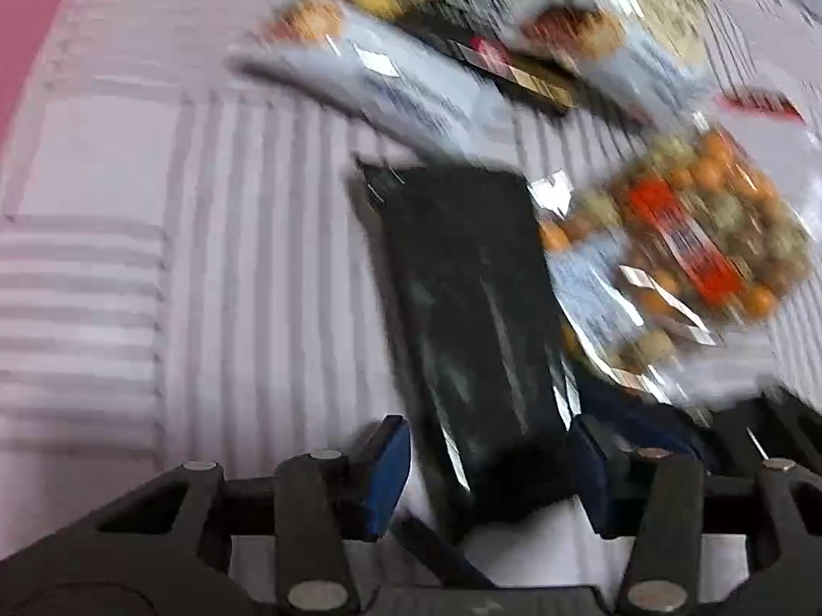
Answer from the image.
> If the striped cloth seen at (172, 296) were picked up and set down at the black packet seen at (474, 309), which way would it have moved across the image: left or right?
Right.
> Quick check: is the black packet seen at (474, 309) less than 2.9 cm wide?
Nope.
